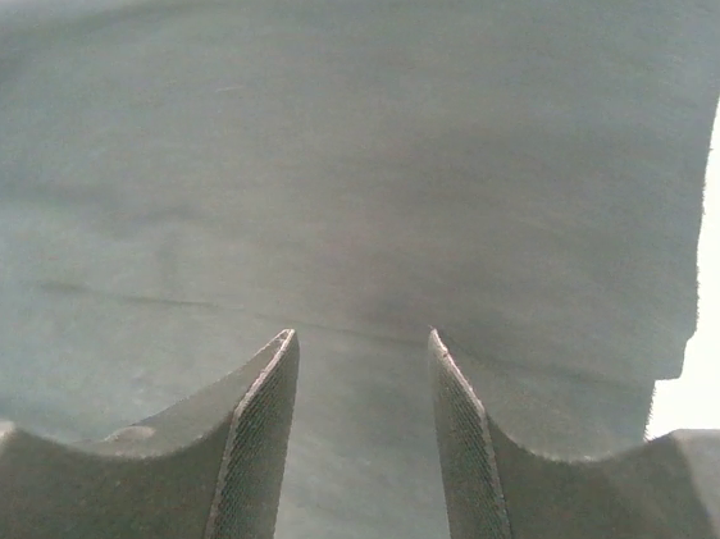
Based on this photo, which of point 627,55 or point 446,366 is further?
point 627,55

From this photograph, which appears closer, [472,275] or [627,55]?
[627,55]

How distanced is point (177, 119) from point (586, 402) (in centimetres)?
20.3

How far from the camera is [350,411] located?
0.222m

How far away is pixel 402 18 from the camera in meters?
0.180

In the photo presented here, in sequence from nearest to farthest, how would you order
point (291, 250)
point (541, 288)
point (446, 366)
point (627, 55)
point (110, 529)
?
point (110, 529)
point (446, 366)
point (627, 55)
point (541, 288)
point (291, 250)

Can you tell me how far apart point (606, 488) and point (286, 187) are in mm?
181

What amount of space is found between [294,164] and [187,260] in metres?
0.071

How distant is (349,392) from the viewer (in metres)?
0.220

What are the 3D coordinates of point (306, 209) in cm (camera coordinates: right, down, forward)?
(-2.2, -2.5, 20.8)

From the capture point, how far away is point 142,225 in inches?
9.35

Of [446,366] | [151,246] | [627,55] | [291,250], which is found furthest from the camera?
[151,246]

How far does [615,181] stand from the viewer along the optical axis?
0.168m

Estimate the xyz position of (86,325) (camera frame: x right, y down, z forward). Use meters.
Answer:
(-0.144, 0.030, 0.264)

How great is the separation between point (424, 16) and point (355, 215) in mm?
76

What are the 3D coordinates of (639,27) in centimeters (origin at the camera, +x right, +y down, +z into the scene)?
(8.8, -7.6, 15.7)

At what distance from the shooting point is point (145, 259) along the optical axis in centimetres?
24.1

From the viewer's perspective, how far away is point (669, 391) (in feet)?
0.578

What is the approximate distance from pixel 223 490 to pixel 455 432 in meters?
0.049

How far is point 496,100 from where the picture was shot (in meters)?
0.175

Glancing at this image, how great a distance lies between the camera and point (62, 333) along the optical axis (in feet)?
0.890

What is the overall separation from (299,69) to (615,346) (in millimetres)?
158
